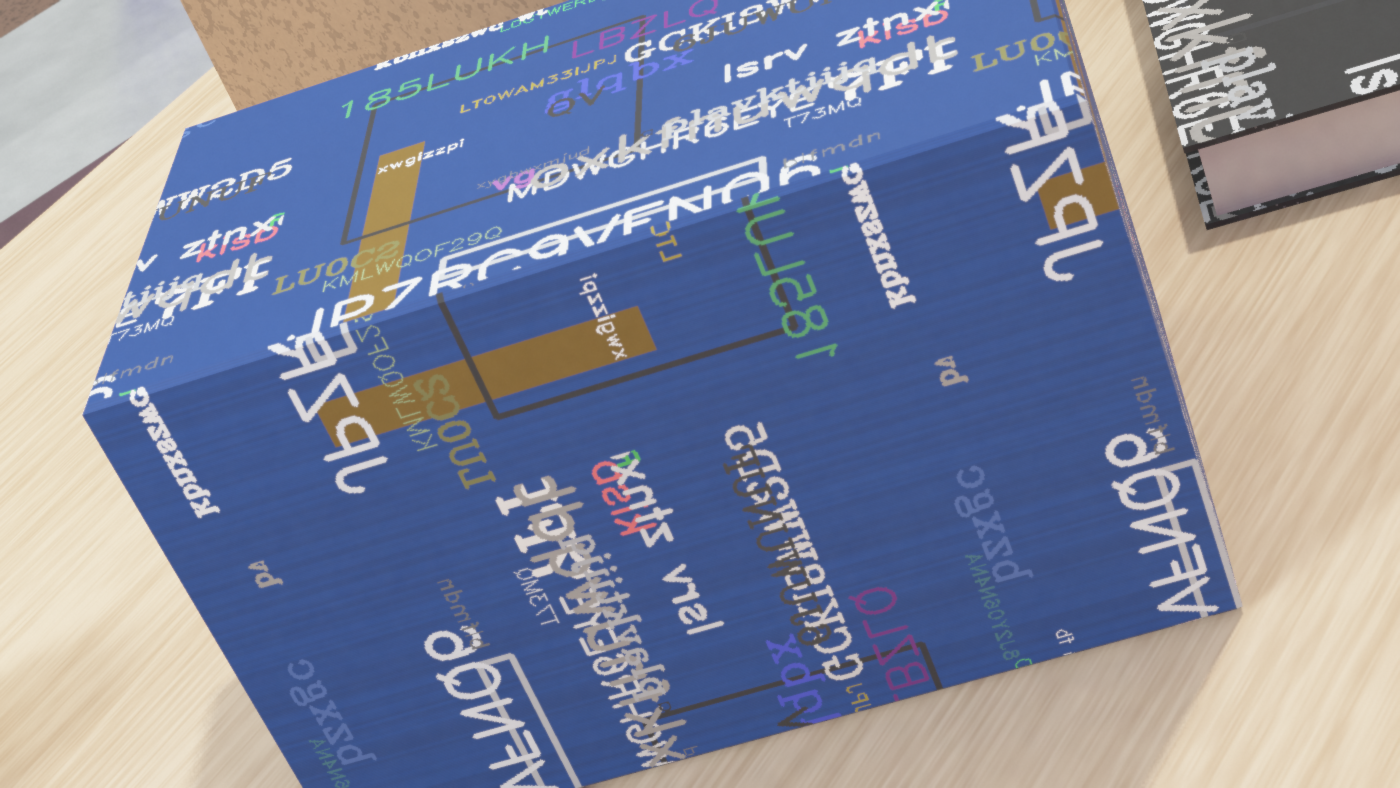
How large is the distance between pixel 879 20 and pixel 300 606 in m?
0.097

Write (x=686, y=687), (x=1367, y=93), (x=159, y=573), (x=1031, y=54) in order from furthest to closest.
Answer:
1. (x=159, y=573)
2. (x=1367, y=93)
3. (x=686, y=687)
4. (x=1031, y=54)

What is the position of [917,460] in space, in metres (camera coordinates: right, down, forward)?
(0.025, 0.008, 0.295)

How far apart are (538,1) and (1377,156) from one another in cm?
12.3

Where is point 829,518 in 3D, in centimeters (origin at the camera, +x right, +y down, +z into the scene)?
(1.5, 1.4, 29.9)

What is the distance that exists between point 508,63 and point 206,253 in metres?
0.046

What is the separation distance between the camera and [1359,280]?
353 millimetres

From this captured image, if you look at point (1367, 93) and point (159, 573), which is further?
point (159, 573)

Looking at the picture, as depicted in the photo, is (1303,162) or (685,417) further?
(1303,162)

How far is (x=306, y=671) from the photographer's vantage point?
1.023ft

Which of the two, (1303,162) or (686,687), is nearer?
(686,687)

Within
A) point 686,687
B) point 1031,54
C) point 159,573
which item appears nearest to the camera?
point 1031,54

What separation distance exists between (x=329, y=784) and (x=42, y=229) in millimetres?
237

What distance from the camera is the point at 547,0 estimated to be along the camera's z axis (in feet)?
1.239

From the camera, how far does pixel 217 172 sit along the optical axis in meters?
0.331

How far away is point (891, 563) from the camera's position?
11.92 inches

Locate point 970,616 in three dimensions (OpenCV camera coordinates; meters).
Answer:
(0.032, 0.026, 0.307)

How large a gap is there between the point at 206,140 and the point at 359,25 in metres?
0.074

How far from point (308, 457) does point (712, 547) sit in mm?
48

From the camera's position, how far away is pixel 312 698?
0.314 meters

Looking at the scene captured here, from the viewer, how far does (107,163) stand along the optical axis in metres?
0.542

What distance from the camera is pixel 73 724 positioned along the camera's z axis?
0.375 m

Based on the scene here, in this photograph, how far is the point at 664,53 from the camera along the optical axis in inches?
12.33
